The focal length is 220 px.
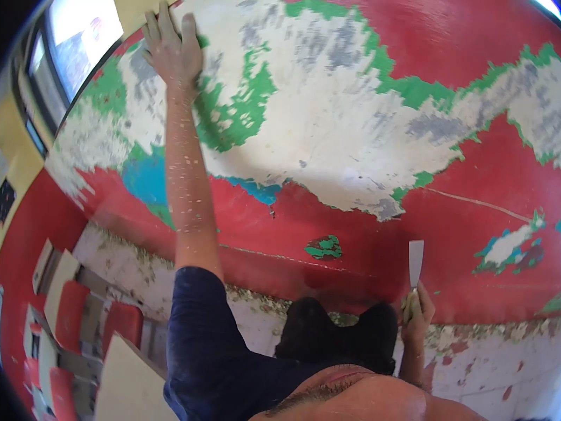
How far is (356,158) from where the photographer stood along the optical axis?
316 mm

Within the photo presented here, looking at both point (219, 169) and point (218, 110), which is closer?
point (218, 110)

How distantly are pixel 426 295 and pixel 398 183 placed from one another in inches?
9.37

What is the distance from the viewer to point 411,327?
323mm

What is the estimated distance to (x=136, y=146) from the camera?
496 mm

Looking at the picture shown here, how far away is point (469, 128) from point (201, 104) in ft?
1.379

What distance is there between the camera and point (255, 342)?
103.3 centimetres

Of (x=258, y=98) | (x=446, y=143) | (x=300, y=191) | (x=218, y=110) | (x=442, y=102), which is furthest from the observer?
(x=300, y=191)

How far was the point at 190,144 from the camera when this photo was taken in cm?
30.0

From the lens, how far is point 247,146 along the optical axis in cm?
37.6

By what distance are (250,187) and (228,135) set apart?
13.6 centimetres

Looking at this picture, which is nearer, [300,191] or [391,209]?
[391,209]

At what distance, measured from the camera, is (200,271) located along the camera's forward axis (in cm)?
27.5

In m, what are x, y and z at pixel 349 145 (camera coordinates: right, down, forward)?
(0.103, -0.099, 0.305)

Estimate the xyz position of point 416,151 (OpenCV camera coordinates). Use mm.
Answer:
(196, -88, 261)

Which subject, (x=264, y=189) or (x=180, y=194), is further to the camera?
(x=264, y=189)

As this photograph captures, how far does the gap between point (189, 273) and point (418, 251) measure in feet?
1.347

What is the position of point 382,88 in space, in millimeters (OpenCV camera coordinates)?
(123, -155, 216)

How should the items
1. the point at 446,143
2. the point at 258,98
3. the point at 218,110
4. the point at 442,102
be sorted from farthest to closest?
the point at 218,110 → the point at 258,98 → the point at 446,143 → the point at 442,102

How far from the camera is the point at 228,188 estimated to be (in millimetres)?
497

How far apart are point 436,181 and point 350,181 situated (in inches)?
5.96

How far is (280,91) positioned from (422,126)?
20.1 cm

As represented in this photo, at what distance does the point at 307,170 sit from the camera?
37.2 centimetres
